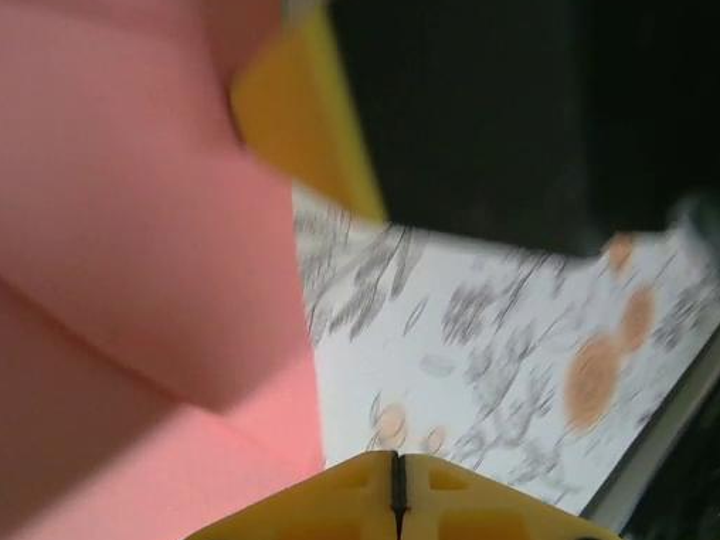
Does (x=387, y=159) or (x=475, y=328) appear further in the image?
(x=475, y=328)

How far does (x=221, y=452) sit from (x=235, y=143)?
6.5 cm

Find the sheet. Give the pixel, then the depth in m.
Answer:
(99, 221), 0.100 m

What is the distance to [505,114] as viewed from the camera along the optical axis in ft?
0.247

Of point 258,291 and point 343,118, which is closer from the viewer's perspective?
point 343,118

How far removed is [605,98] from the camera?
7.4cm

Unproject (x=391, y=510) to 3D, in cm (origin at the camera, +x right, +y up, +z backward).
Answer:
(0.4, -3.1, -7.0)

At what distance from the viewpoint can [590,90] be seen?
0.238ft

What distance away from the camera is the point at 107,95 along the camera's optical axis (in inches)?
3.85

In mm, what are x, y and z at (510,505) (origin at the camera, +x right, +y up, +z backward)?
(20, -31, -70)

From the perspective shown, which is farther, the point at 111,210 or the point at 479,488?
the point at 111,210

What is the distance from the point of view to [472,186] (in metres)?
0.082

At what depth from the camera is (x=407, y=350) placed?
0.150 metres

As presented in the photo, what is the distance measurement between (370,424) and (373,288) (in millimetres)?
36

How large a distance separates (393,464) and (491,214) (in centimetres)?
4.1

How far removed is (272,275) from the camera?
0.401ft

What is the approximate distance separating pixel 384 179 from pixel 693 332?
10.25 inches

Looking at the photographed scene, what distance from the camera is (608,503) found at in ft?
0.791
